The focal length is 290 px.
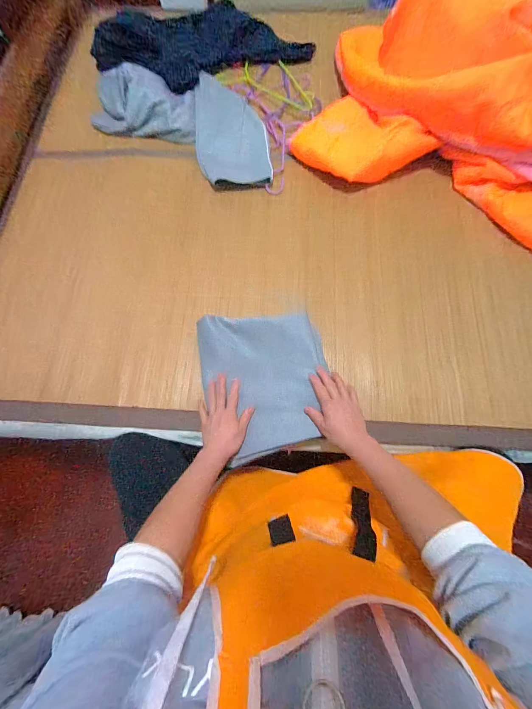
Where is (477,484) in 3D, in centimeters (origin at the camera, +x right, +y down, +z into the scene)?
(36.5, 22.3, 50.0)

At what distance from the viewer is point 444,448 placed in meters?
0.58

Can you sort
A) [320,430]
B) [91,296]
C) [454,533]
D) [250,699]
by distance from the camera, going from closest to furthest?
[250,699]
[454,533]
[320,430]
[91,296]

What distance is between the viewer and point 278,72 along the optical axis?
88.8cm

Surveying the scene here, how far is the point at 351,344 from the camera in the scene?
0.64m

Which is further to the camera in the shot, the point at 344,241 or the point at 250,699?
the point at 344,241

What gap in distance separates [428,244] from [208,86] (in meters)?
0.74

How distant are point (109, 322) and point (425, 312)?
0.71 meters

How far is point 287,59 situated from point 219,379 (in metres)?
1.02

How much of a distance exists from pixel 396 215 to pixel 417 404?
1.526 ft

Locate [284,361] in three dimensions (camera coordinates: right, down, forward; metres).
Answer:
(0.039, 0.015, 0.595)

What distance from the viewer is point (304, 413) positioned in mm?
565

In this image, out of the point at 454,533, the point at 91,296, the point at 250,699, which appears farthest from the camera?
the point at 91,296

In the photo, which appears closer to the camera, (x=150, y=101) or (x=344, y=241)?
(x=344, y=241)

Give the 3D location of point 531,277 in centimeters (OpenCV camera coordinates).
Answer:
(62.8, -18.2, 68.7)

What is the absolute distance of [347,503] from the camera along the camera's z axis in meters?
0.50

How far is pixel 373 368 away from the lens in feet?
2.04

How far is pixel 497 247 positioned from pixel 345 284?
1.293ft

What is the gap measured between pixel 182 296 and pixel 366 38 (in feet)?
2.85

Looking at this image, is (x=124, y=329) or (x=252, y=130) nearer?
(x=124, y=329)

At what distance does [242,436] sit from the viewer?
1.777 ft

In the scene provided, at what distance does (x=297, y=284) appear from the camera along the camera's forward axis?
686 mm

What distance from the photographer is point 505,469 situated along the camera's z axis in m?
0.50
